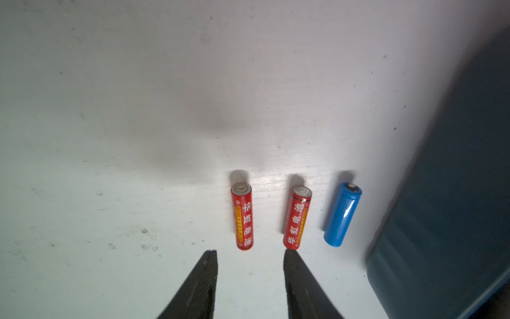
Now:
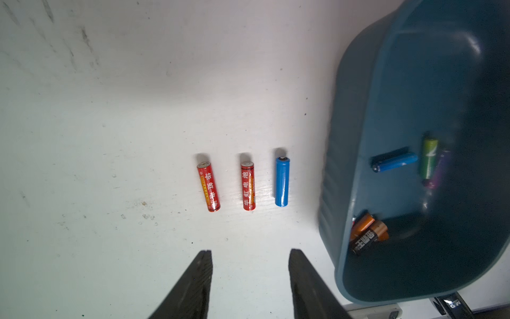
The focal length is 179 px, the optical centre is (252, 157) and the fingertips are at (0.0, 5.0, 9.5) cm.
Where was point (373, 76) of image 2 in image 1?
out of view
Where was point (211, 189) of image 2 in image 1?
[248, 220]
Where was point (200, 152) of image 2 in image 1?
[236, 169]
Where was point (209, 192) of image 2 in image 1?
[244, 223]
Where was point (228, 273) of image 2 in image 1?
[244, 308]
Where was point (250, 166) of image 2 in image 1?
[307, 194]
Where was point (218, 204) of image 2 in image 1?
[252, 241]
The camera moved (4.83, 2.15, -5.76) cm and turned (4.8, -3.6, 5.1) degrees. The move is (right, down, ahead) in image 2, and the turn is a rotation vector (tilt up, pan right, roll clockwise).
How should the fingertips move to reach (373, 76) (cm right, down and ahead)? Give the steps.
In image 1: out of view, so can't triangulate
Estimated depth ≈ 10.3 cm
Right of the camera ≈ 7.0 cm
Down from the camera ≈ -4.4 cm
Offset = (right, down, depth) - fingertips = (7.0, -4.4, 10.3) - (0.0, 5.0, 9.5) = (7.0, -9.4, 0.8) cm
Would closing now pinch that exact spot? no
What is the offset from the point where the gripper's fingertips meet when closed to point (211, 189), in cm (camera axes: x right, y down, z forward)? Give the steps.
In image 1: (248, 220)
Lens distortion: small
Without the rotation = (248, 220) rotated by (-4.8, 3.6, -5.1) degrees = (266, 237)
Disparity in x = 266 - 211 = 55 px
Pixels from centre = 266 - 252 = 14 px
Depth = (focal length · move right - pixels from centre · move ahead) / disparity = (179 · 4.83 - 14 · (-5.76)) / 55 = (864.57 - (-80.64)) / 55 = 945.21 / 55 = 17.2 cm
Right of the camera ≈ -4.0 cm
Down from the camera ≈ 2.9 cm
Offset = (right, down, depth) - fingertips = (-4.0, 2.9, 17.2) - (0.0, 5.0, 9.5) = (-4.0, -2.1, 7.7) cm
Would closing now pinch that exact spot? no
